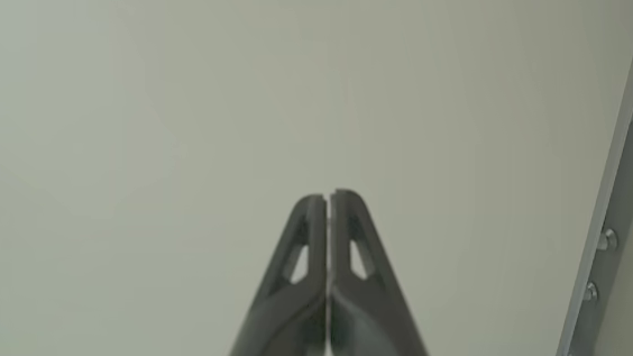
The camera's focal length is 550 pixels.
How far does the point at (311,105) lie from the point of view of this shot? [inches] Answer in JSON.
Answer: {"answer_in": 28}
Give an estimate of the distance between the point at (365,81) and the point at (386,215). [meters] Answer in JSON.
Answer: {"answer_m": 0.20}
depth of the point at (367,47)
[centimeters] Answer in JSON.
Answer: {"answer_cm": 68}
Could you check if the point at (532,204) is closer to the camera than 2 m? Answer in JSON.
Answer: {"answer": true}
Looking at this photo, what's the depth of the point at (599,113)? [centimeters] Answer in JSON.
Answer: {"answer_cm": 75}
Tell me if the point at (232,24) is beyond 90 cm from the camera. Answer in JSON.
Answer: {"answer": false}
